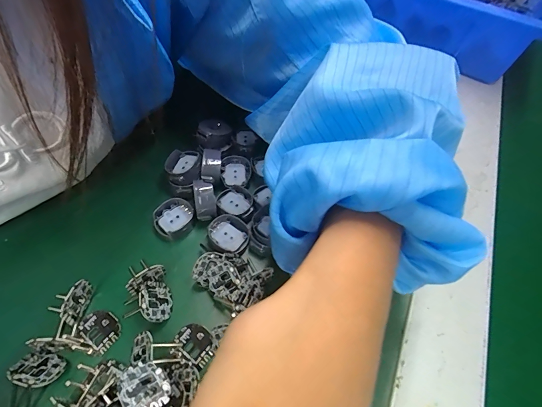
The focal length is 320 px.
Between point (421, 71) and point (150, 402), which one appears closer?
point (150, 402)

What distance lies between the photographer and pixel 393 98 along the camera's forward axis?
0.150m

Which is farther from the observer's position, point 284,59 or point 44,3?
point 284,59

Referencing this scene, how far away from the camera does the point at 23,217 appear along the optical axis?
21.6 centimetres

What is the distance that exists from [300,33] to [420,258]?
0.148 meters

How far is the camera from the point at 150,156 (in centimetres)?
25.2

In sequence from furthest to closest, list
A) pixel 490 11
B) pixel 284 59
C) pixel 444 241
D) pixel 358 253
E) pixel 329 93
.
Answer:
pixel 490 11 > pixel 284 59 > pixel 329 93 > pixel 444 241 > pixel 358 253

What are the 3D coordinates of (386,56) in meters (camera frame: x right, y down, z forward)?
(0.066, -0.084, 0.183)

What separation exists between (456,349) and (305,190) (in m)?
0.157

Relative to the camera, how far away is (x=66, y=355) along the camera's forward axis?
17.8 cm

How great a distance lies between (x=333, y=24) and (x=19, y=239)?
0.829 ft

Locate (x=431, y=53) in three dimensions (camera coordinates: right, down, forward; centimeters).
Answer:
(9.8, -9.2, 19.6)

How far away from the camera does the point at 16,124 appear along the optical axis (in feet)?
0.534

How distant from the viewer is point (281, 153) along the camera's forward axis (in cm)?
18.6

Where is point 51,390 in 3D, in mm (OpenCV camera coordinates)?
(-117, 100, 170)

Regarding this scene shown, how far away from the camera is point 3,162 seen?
175 millimetres

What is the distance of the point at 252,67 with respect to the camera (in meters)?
0.214

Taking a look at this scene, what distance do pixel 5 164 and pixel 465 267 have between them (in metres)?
0.242

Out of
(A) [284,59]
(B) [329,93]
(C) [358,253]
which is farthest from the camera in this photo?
(A) [284,59]

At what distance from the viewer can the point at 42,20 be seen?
12.1cm

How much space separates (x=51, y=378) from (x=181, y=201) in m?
0.123

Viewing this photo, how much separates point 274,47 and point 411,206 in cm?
13.7
